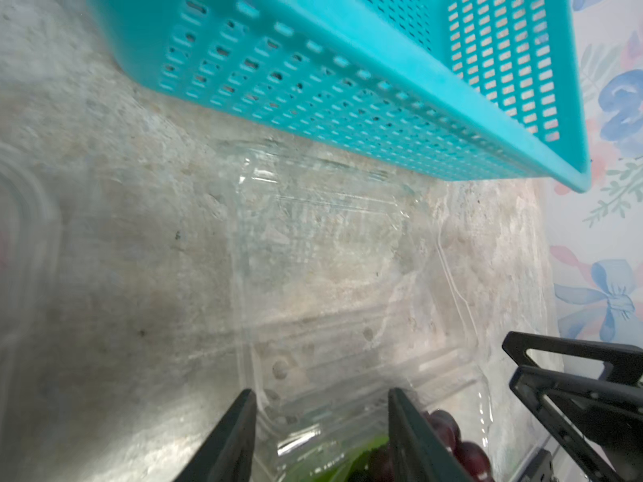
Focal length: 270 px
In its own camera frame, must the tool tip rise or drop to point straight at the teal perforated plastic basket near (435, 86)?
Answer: up
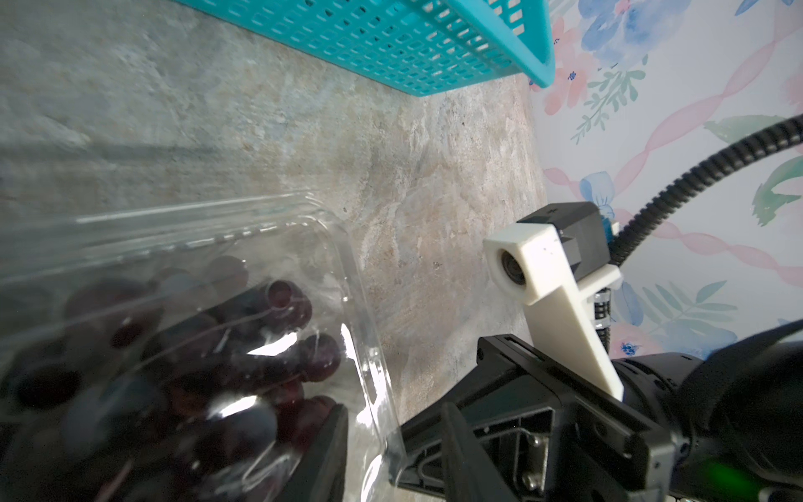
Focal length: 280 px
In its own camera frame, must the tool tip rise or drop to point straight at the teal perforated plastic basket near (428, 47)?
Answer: up
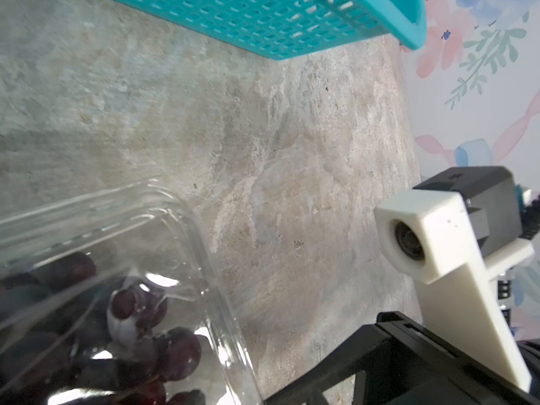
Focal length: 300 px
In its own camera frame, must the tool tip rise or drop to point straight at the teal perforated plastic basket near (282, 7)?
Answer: up
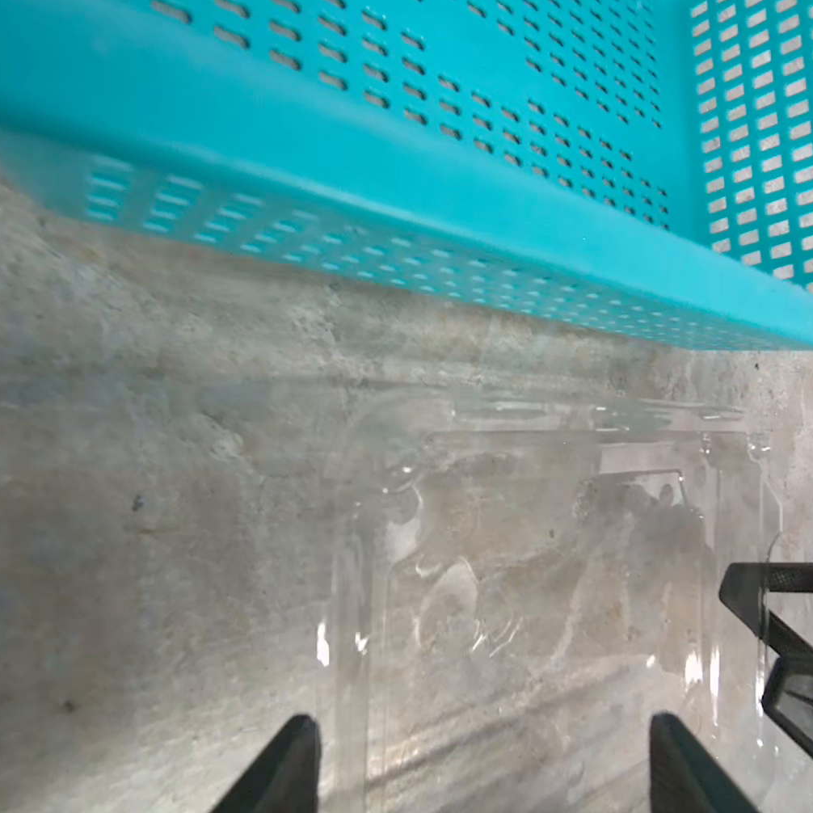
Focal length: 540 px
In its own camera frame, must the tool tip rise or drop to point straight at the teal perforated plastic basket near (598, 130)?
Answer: up
